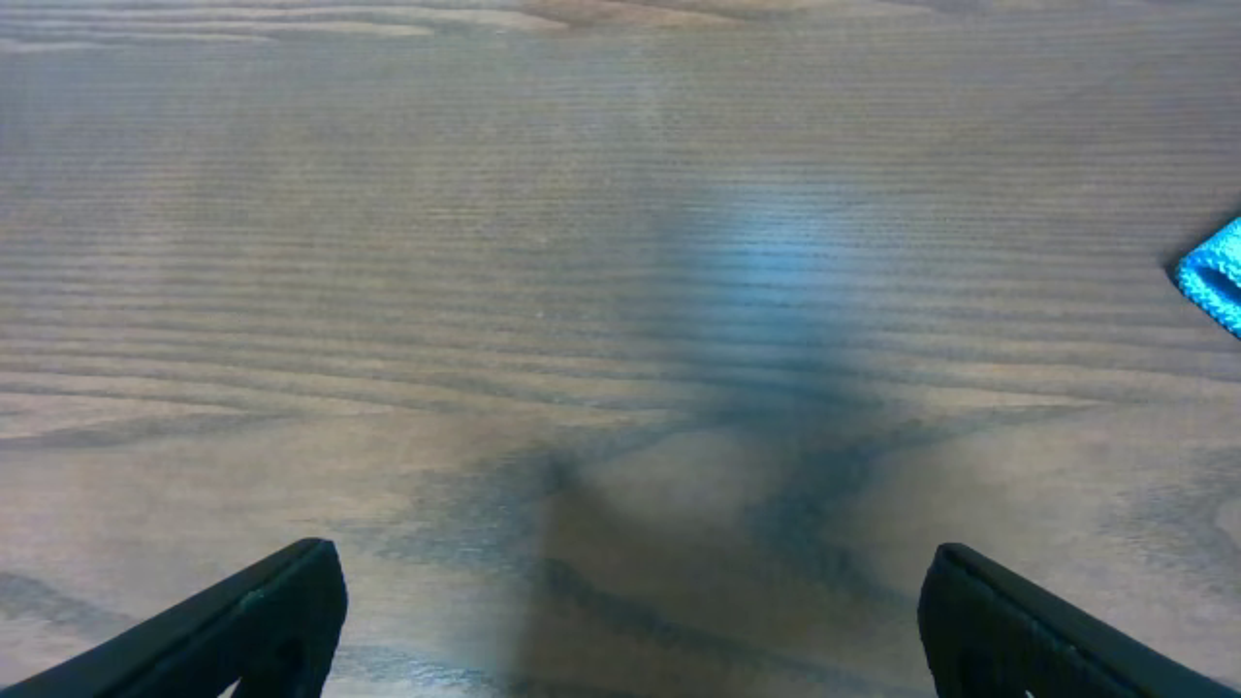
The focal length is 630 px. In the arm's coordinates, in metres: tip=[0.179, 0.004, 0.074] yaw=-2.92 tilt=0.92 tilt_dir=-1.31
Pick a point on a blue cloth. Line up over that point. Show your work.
Blue cloth: pixel (1209, 270)
Where the gripper would land: (633, 611)
Gap right in the image ≈ 0.187 m
Gap up in the image ≈ 0.103 m
Image right, in the arm's axes = (cos(yaw), sin(yaw)) = (cos(-2.92), sin(-2.92)) = (-0.976, -0.220)
Image up, in the arm's axes = (-sin(yaw), cos(yaw)) = (0.220, -0.976)
Move = gap right · image right + gap up · image up = 0.187 · (-0.976, -0.220) + 0.103 · (0.220, -0.976) = (-0.160, -0.142) m
New position = tip + move = (0.179, 0.004) + (-0.160, -0.142) = (0.019, -0.138) m
Distance to move = √((-0.160)² + (-0.142)²) = 0.214 m
Lined up before the move (within 0.02 m)? 0.214 ≥ 0.02, so no
